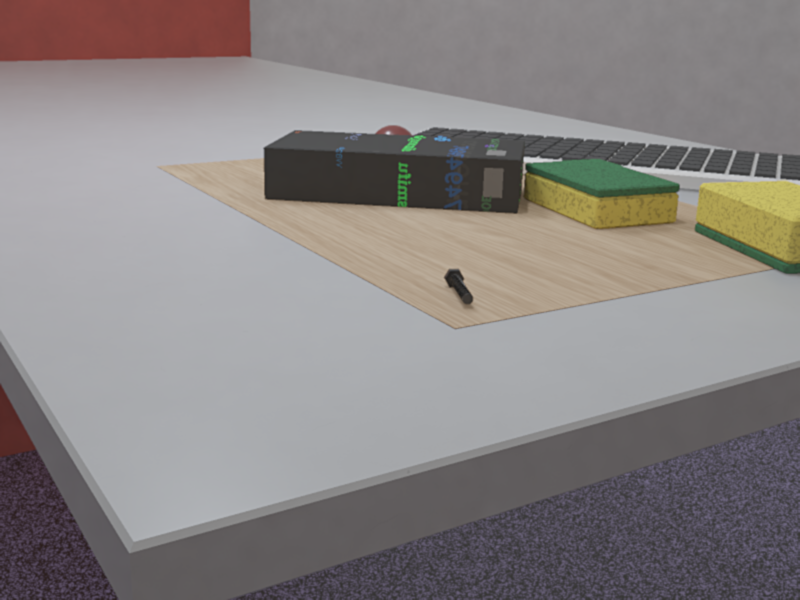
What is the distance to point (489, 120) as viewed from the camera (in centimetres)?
114.3

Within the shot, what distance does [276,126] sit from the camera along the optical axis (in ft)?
3.469

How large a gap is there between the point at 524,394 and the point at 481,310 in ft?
0.330

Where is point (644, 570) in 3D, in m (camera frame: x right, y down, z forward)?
(0.407, 0.451, 1.617)

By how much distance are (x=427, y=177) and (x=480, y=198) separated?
40 millimetres

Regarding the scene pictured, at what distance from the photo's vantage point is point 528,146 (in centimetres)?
86.7

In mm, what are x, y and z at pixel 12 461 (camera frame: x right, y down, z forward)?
(-770, 321, 1927)

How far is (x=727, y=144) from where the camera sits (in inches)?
118.43

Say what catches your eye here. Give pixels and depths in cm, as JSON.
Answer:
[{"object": "bolt", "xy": [458, 285], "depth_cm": 49.2}]

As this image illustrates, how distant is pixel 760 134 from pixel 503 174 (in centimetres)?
255.5

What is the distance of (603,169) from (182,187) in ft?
1.036

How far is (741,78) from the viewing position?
294.1 cm

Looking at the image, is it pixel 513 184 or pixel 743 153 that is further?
pixel 743 153

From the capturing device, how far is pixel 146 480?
0.310 m

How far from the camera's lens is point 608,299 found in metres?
0.499

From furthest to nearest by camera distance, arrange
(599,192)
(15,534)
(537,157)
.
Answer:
(15,534)
(537,157)
(599,192)

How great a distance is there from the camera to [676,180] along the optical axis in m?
0.770

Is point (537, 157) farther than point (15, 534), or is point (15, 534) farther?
point (15, 534)
